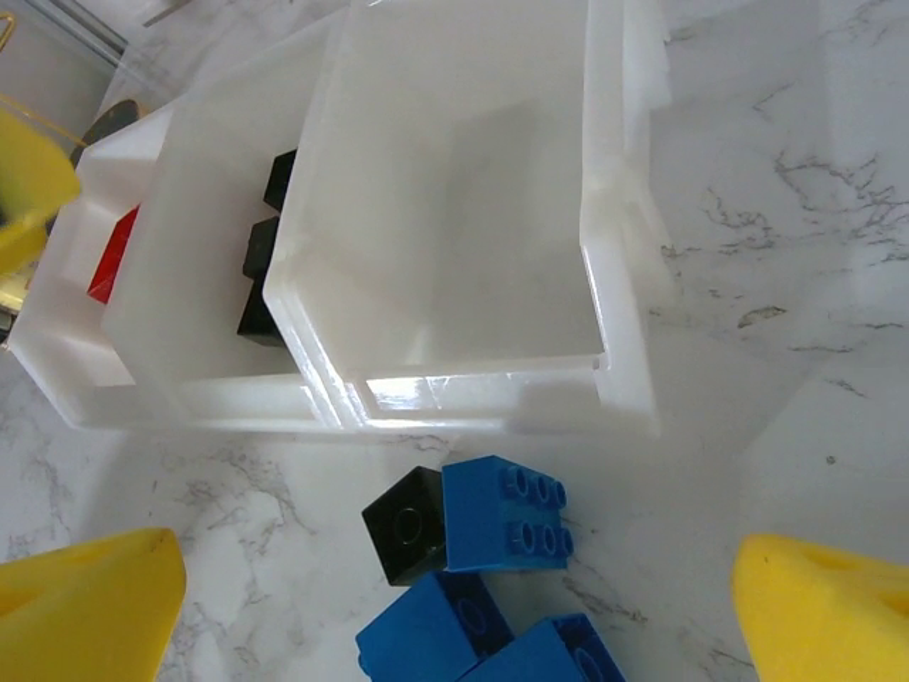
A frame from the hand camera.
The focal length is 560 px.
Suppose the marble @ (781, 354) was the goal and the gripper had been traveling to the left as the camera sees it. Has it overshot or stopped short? overshot
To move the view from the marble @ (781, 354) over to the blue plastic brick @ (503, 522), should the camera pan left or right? left
